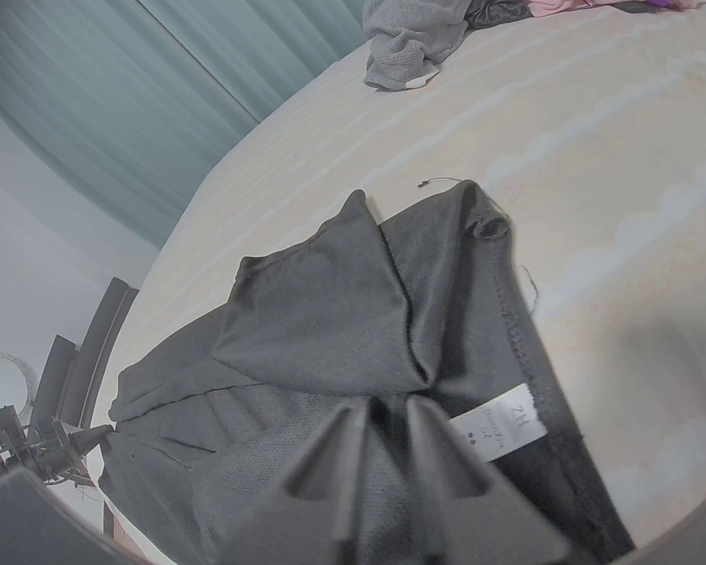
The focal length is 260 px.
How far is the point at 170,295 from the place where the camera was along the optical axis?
44.0cm

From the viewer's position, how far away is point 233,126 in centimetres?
139.6

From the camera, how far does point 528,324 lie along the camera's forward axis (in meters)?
0.086

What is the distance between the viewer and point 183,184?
5.551 ft

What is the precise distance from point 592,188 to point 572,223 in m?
0.024

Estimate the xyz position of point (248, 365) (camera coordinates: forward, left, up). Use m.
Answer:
(0.186, 0.078, -0.061)

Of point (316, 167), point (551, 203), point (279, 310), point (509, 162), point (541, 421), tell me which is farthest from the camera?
point (316, 167)

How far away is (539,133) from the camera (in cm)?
12.1

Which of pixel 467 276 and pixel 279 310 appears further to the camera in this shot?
pixel 279 310

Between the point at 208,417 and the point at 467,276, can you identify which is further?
the point at 208,417

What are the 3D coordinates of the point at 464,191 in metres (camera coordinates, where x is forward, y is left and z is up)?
(0.119, -0.055, 0.045)

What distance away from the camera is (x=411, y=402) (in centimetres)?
10.6

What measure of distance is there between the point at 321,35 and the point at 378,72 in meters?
1.250

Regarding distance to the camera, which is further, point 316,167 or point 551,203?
point 316,167

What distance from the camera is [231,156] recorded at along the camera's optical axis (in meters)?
1.031

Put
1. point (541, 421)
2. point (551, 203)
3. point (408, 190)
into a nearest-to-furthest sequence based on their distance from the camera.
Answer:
point (541, 421) < point (551, 203) < point (408, 190)

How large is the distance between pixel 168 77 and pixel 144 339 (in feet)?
5.189

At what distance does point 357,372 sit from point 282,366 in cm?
6.0

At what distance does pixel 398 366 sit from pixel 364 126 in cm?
26.9

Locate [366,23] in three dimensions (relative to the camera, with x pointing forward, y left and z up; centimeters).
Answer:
(27.5, -1.0, 37.0)

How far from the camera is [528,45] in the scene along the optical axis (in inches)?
6.68

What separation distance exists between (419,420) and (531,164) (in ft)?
0.458

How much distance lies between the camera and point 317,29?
98.7 cm
